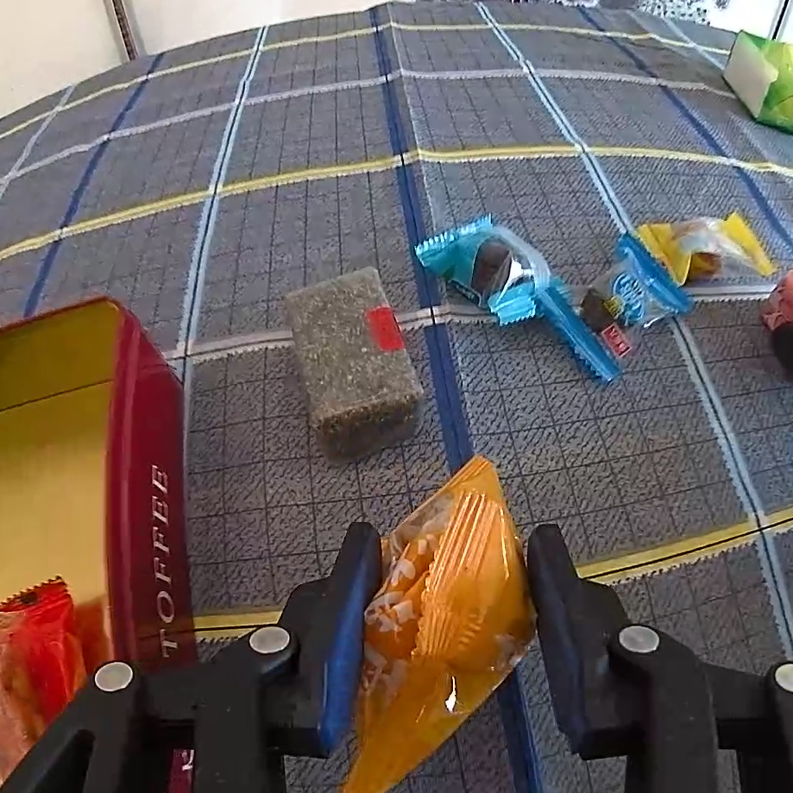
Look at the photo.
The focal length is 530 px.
Query: Before the grasp: does the grainy brown block fit within a 1.9 centimetres grip aperture? (yes/no)
Result: No
Query: Camera distance of the open red toffee tin? I need it in cm.
Result: 14.3 centimetres
Query: Report the depth value at the checked tablecloth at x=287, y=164. I need it in cm.
Result: 26.3 centimetres
Query: Say the depth of the orange snack bag. I need it in cm.
Result: 9.5 centimetres
